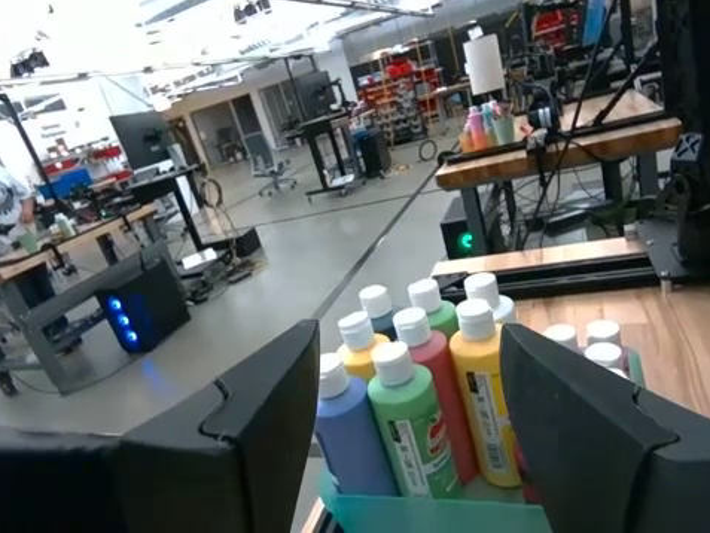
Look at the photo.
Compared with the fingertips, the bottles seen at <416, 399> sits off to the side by 2.1 centimeters right.
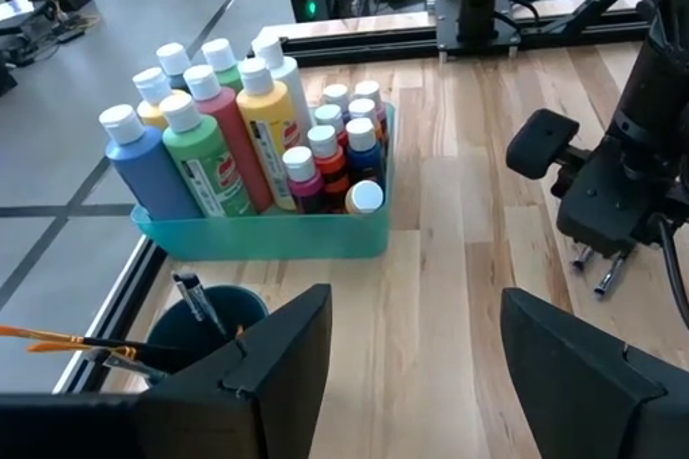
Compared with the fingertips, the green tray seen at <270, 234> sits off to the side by 11.6 centimeters left.
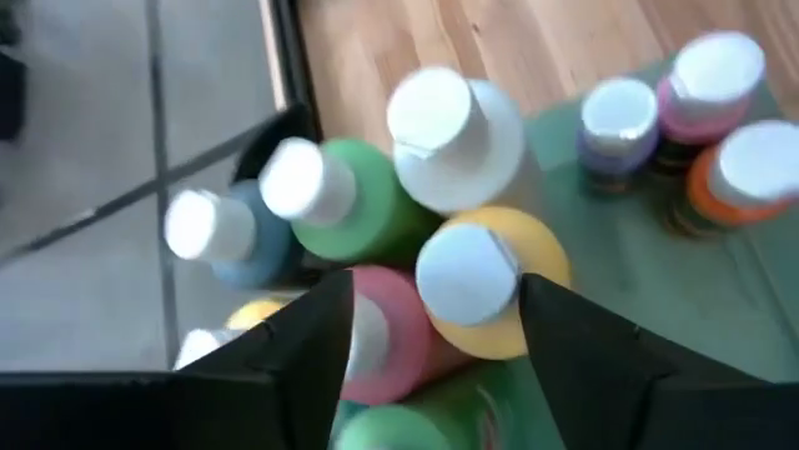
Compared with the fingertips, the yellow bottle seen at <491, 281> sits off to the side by 1.3 centimeters right.
